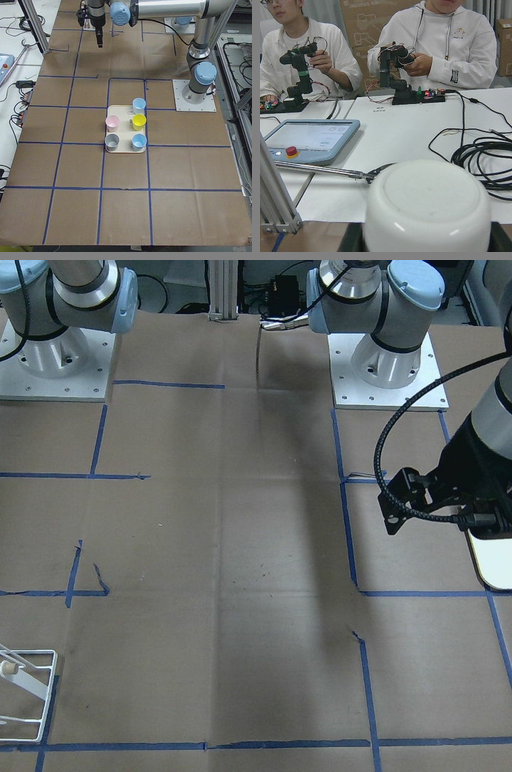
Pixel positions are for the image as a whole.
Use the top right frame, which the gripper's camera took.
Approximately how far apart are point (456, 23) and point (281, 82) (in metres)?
0.955

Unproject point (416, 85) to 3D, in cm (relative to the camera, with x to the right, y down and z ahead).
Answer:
(13.6, -17.6, 124.8)

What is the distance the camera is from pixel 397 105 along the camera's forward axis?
3.484 feet

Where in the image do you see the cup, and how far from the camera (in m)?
(426, 222), 0.110 m

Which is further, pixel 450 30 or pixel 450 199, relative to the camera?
pixel 450 30

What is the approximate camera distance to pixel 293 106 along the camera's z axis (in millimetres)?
1140

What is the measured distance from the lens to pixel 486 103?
3.172ft

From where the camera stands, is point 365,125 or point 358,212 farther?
point 365,125

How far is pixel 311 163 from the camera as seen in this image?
78.0 centimetres

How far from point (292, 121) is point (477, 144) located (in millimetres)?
623

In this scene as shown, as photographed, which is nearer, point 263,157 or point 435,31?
point 263,157

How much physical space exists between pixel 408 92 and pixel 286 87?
792 millimetres

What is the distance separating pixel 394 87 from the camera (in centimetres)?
105.7

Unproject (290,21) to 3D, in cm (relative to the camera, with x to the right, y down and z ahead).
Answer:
(-45.3, -49.8, 138.9)

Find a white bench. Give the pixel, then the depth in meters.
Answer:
(480, 127), 0.851 meters

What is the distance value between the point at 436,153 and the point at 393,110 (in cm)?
30.7

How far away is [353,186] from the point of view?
2.352 feet

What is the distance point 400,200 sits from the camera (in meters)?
0.121

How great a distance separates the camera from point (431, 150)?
0.791 m
